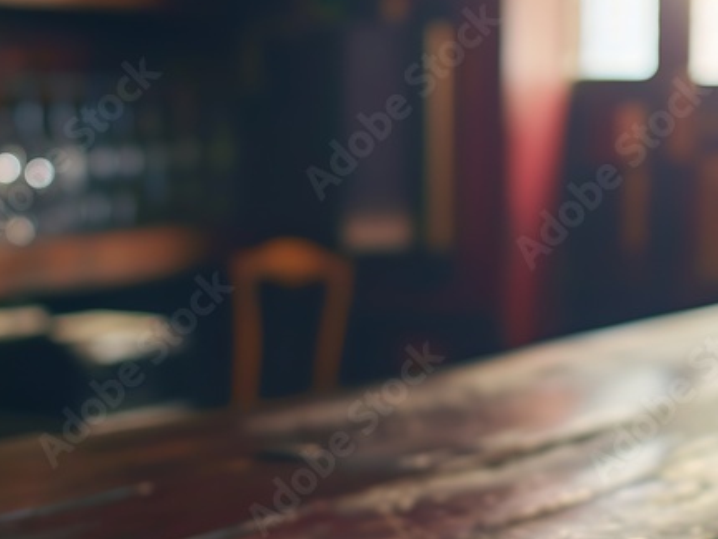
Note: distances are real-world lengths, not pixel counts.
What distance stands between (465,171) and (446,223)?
0.15 metres

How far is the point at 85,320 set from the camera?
14.7 ft

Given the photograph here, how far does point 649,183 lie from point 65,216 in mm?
1688

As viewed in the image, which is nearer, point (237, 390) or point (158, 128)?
point (237, 390)

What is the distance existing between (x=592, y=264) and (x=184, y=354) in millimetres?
1186

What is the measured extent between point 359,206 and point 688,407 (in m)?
3.04

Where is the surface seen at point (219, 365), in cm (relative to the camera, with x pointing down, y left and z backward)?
(26, 38, -469)

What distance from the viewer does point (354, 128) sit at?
180 inches

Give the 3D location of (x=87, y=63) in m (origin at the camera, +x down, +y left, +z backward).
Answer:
(-0.53, 0.69, -4.52)

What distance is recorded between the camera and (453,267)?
469cm

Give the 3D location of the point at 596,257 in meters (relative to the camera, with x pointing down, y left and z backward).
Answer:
(-0.03, -0.67, -4.85)

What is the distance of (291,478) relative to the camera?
129cm

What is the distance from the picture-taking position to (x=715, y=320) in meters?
2.38

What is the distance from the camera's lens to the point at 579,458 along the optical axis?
1367mm

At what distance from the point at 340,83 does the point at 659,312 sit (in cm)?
110

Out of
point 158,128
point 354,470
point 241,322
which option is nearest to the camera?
point 354,470

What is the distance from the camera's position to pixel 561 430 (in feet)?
4.95

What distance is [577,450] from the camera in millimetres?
1407

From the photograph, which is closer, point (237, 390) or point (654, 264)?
point (237, 390)

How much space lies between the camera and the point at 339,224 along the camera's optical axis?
15.2 feet

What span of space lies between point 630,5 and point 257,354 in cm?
190

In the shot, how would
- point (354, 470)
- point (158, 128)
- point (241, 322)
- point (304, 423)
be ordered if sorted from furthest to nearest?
point (158, 128), point (241, 322), point (304, 423), point (354, 470)

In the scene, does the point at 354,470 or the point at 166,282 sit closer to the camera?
the point at 354,470
